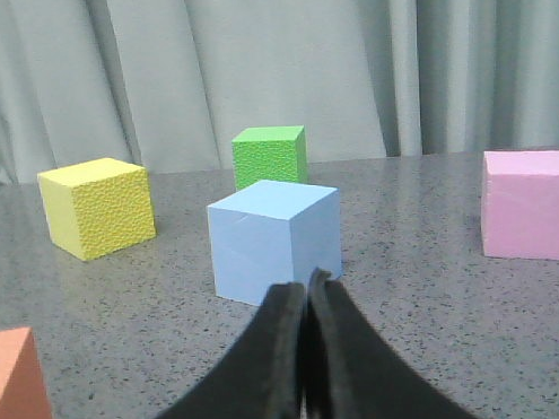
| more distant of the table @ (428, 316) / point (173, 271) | point (173, 271) |
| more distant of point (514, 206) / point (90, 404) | point (514, 206) |
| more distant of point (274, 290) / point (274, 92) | point (274, 92) |
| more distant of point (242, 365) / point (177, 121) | point (177, 121) |
